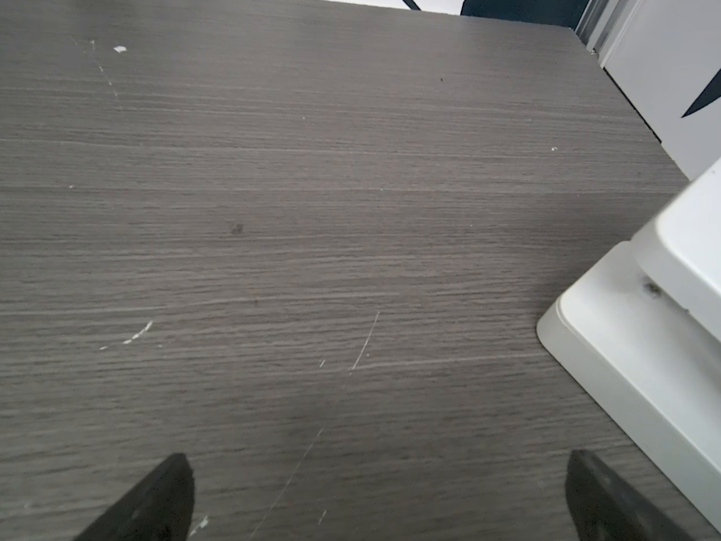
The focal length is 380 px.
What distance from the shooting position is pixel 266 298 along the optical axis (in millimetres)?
177

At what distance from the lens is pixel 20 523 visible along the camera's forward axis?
128 millimetres

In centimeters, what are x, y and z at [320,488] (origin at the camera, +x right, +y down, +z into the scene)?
(-1.3, 7.1, 13.9)

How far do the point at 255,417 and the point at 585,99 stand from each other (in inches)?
13.30

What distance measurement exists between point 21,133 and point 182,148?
8.3 cm

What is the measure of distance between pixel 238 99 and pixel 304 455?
0.684ft

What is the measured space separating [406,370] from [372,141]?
142 mm

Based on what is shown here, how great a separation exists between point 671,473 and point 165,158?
0.899 feet

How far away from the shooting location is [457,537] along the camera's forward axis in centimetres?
13.5

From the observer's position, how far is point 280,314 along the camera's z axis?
0.174 m

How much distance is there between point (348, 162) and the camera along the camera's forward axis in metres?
0.231

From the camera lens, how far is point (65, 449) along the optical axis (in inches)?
5.50

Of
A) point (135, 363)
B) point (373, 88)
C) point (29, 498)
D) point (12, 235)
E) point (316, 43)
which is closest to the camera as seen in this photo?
point (29, 498)

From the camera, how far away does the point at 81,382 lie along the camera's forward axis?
151 mm

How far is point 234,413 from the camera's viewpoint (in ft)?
0.493

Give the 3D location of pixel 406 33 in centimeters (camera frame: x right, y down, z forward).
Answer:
(4.2, -20.3, 33.7)

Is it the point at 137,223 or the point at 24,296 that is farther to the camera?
the point at 137,223

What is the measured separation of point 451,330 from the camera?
0.176 m

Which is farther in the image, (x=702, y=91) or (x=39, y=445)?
(x=702, y=91)

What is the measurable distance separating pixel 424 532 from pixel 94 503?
10.8 centimetres

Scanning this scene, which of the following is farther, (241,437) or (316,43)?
(316,43)

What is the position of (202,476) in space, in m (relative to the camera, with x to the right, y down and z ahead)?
(-0.053, 0.065, 0.138)

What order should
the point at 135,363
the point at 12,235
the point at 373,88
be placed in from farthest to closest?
the point at 373,88 > the point at 12,235 > the point at 135,363
